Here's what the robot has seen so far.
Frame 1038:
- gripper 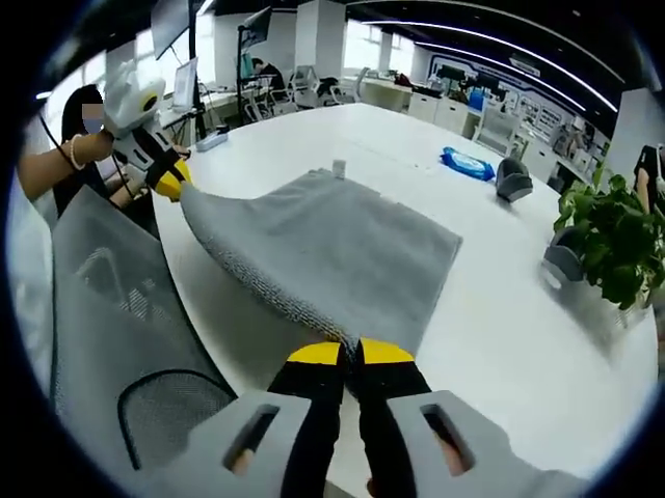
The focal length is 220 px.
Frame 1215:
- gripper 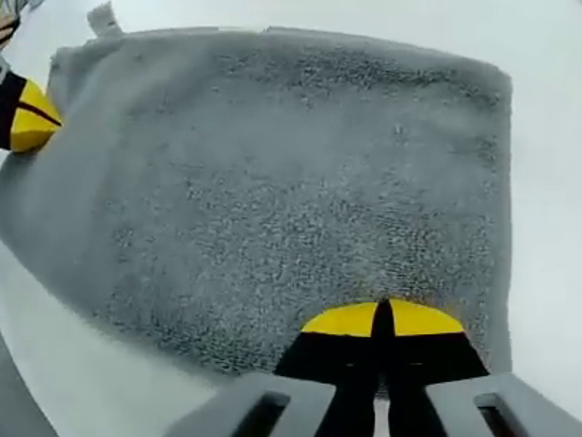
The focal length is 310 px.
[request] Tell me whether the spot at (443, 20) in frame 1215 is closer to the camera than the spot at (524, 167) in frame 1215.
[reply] No.
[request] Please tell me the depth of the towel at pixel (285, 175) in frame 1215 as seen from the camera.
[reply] Around 13.5 cm.
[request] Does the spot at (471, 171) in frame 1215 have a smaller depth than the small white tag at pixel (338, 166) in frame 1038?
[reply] Yes.
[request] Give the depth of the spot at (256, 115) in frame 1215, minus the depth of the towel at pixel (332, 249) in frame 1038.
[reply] -16.9 cm.
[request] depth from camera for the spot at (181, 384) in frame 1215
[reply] Around 13.2 cm.
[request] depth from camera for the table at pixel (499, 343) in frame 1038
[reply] Around 22.1 cm.
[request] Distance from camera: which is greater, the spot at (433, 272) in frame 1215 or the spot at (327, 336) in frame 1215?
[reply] The spot at (433, 272) in frame 1215.
